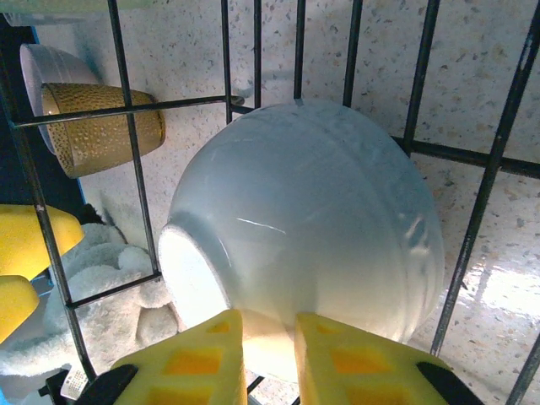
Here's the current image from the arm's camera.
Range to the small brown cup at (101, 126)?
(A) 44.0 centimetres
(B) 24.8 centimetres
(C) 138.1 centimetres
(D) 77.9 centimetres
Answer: (B)
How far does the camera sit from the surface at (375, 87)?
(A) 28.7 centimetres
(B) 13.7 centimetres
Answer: (B)
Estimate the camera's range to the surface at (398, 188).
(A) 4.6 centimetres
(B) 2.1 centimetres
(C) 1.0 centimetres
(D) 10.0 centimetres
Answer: (D)
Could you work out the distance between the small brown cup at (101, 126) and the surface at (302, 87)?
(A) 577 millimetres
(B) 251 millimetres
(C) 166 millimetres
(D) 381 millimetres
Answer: (C)
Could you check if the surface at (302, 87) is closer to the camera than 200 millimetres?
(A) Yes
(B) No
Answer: (A)
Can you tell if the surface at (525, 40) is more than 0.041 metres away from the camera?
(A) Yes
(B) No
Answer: (A)
